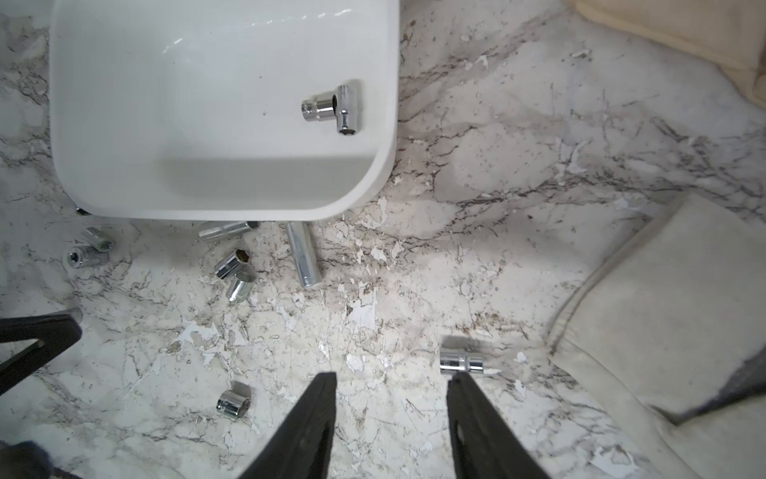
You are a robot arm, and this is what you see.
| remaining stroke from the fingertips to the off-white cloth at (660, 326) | 0.063m |
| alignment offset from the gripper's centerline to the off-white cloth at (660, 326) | 0.169m right; 0.031m down |
